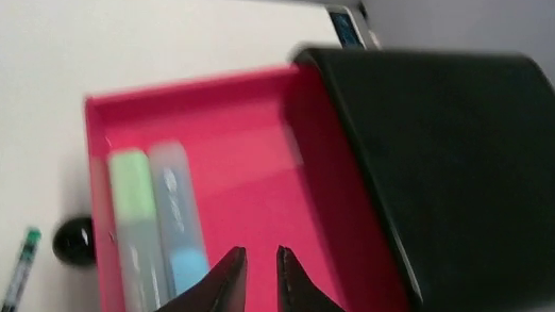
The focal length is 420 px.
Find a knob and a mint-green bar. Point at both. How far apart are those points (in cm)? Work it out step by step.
Knob: pixel (73, 240), depth ~ 21.8 cm
Mint-green bar: pixel (135, 216), depth ~ 23.0 cm
Difference across the image ~ 3.1 cm
Depth difference = 23.0 - 21.8 = 1.2 cm
Total distance = sqrt(difference across the image**2 + depth difference**2) = sqrt(3.1**2 + 1.2**2) = 3.3 cm
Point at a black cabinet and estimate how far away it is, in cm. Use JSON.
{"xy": [449, 163], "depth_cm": 23.7}
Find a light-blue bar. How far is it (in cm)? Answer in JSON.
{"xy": [178, 216], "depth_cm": 23.6}
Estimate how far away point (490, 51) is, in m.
0.419
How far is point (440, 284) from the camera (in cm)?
20.2
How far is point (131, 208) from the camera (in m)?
0.231
